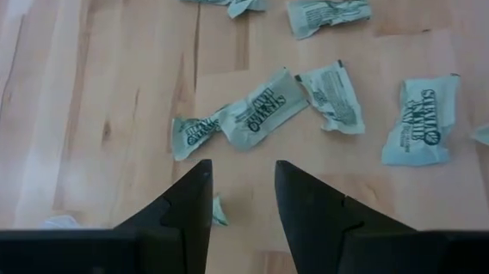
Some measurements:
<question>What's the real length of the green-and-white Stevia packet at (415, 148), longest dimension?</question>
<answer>5 centimeters</answer>
